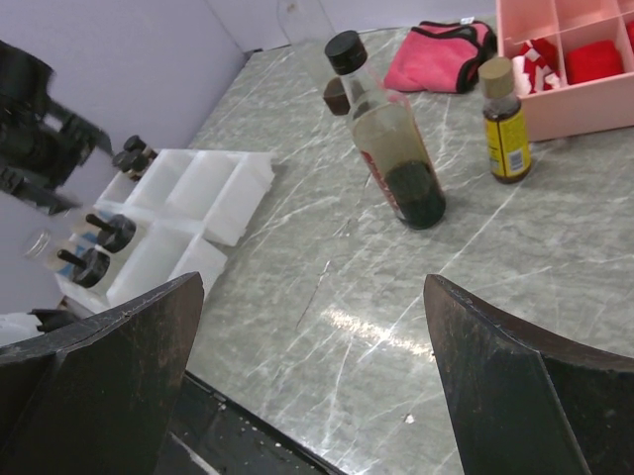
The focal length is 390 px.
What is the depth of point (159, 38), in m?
0.849
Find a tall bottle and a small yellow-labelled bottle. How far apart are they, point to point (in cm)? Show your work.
Tall bottle: at (386, 136), depth: about 36.6 cm
Small yellow-labelled bottle: at (505, 123), depth: about 39.1 cm
Gap in the image plane: about 12.6 cm
Depth gap = 39.1 - 36.6 = 2.5 cm
Distance = sqrt(gap in the image plane^2 + depth gap^2) = sqrt(12.6^2 + 2.5^2) = 12.8 cm
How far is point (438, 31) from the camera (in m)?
0.646
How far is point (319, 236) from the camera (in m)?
0.558
